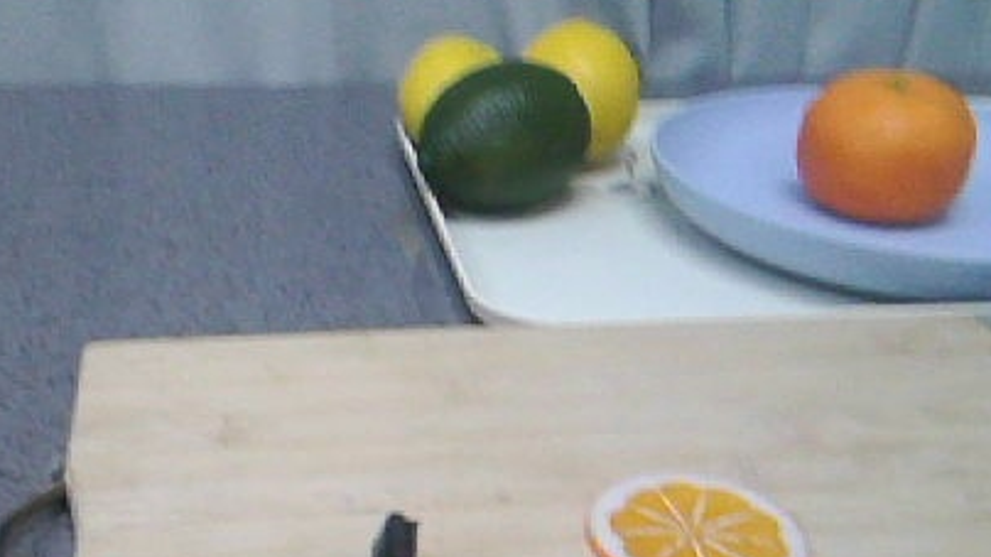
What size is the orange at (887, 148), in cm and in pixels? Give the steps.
Real span ≈ 6.8 cm
Edge pixels: (887, 69), (887, 224)
Span in the image = 224 − 69 = 155 px
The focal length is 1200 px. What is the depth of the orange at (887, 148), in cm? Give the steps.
Depth = focal length × real span / span in the image = 1200 × 6.8 / 155 = 52.6 cm
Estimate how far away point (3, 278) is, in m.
0.502
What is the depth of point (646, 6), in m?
0.758
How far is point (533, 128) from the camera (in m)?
0.538
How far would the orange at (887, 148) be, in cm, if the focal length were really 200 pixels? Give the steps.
Depth = focal length × real span / span in the image = 200 × 6.8 / 155 = 8.8 cm
